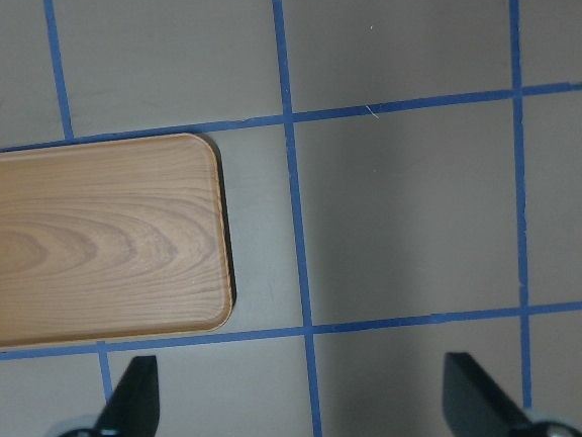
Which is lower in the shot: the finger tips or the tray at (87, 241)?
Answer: The finger tips.
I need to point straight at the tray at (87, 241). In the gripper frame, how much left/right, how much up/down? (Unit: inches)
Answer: Left by 8.4 inches, down by 1.3 inches.
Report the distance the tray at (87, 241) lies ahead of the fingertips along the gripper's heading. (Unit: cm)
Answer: Approximately 36.9 centimeters.
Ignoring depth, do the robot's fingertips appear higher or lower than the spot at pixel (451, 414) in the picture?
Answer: Higher.
